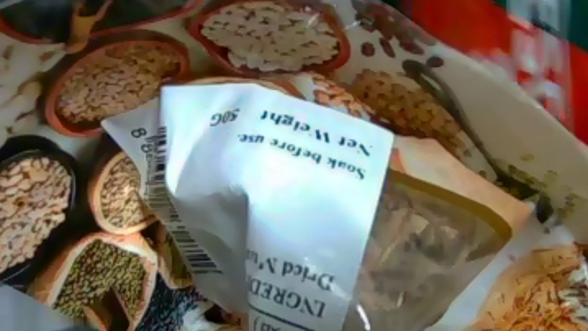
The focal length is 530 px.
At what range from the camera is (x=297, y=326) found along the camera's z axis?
77mm

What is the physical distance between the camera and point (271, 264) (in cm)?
7.9

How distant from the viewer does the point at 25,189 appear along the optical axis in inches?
4.72

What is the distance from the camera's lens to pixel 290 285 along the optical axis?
0.078 metres

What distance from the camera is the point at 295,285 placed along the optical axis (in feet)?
0.256

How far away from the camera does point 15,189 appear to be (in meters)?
0.119

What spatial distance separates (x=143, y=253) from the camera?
122mm

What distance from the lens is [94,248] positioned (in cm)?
12.1
